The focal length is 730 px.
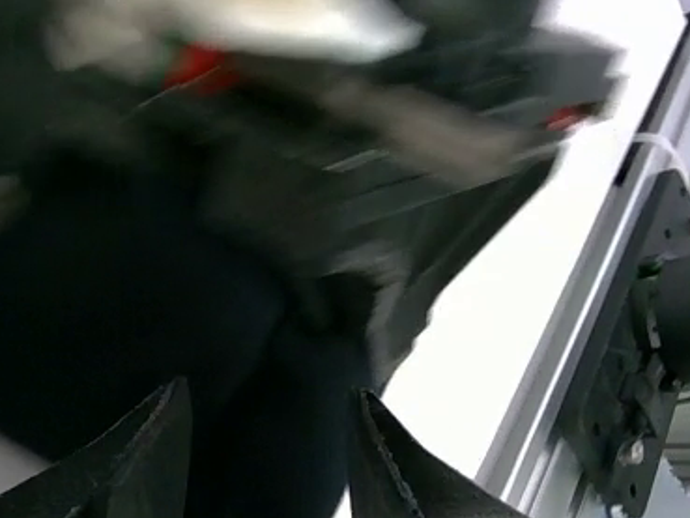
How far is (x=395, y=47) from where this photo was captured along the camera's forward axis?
96 mm

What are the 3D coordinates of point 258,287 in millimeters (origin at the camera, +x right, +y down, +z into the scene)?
(-24, 8, 203)

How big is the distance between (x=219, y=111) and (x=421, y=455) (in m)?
0.06

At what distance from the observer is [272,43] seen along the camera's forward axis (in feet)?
0.29

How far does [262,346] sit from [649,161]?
0.31 m

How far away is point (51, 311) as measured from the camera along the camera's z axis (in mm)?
162

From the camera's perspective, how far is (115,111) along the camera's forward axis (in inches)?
4.51

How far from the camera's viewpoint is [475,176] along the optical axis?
3.76 inches

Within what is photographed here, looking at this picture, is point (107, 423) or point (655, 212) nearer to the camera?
point (107, 423)

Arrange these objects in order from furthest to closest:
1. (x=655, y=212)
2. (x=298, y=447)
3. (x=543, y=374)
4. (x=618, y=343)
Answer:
(x=655, y=212), (x=618, y=343), (x=543, y=374), (x=298, y=447)

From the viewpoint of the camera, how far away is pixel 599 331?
342mm

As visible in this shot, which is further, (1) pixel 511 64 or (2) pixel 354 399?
(2) pixel 354 399

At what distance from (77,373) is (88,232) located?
0.03m

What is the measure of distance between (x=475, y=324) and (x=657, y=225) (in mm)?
165

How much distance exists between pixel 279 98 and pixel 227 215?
0.060ft

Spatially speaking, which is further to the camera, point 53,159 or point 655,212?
point 655,212

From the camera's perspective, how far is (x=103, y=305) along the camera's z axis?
0.563 ft

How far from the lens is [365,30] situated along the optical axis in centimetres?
9.0

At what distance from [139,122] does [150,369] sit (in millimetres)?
81

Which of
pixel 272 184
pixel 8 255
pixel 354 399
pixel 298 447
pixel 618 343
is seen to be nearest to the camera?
pixel 272 184

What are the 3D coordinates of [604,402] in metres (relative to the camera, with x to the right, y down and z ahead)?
(0.114, 0.064, 0.325)

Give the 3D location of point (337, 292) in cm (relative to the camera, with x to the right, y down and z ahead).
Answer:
(-0.2, 0.8, 17.6)

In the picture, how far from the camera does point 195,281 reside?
0.19m
